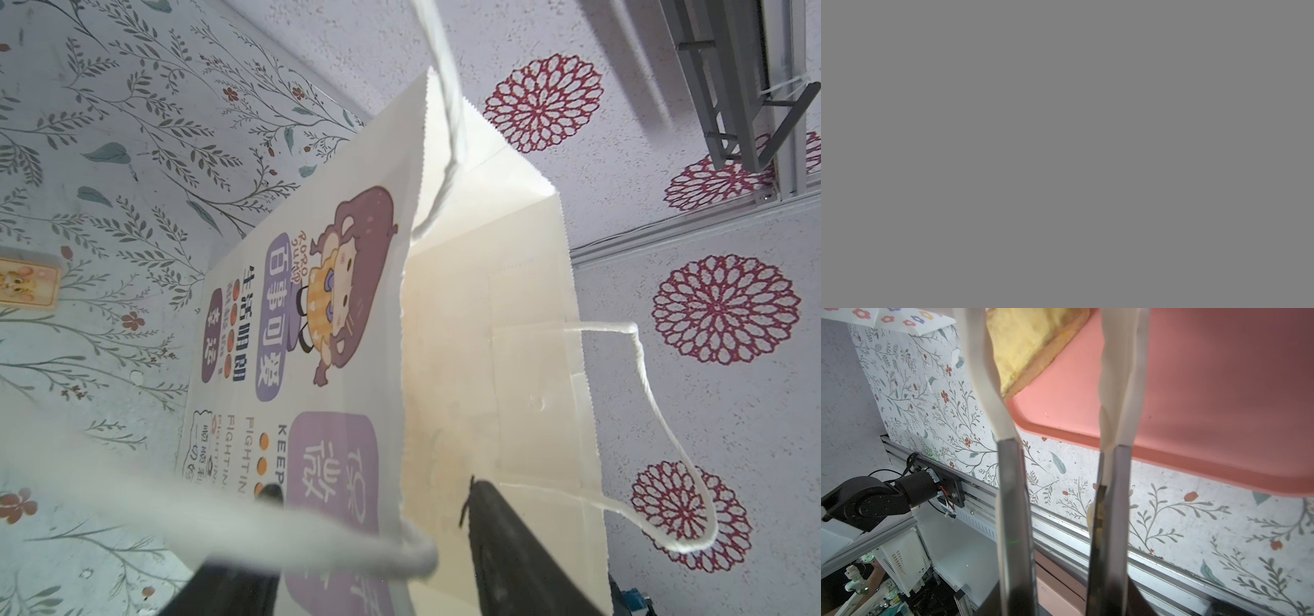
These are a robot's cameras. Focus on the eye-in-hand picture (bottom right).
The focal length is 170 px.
- If the end effector travels 4 cm straight along where it's pointed, does it stop short of the yellow slice at (1032,348)?
- Yes.
- Give the lateral move that would center the gripper on the yellow slice at (1032,348). In cm, please.
- 2.1 cm left.
- How far do you have to raise or lower the gripper, in its own frame, to point straight at the yellow slice at (1032,348), in cm?
- 9.7 cm up.
